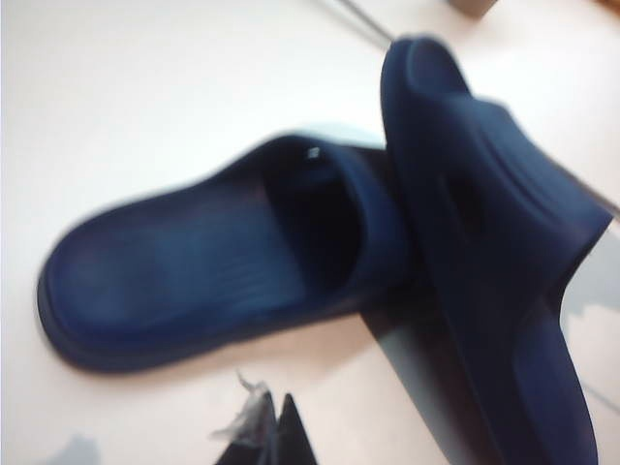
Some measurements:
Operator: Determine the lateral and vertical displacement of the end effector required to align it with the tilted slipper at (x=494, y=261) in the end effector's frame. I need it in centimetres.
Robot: You'd move 9.5 centimetres right and 3.8 centimetres down.
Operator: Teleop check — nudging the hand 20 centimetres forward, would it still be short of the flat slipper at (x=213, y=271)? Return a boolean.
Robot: false
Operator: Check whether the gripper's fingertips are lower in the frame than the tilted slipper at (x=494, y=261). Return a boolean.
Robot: True.
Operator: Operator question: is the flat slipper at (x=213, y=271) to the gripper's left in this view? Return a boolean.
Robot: true
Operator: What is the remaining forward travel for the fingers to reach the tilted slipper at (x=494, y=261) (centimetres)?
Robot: 12.0 centimetres more.
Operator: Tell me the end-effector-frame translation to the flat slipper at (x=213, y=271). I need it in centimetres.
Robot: Move 4.9 centimetres left, 5.4 centimetres down and 13.2 centimetres forward.
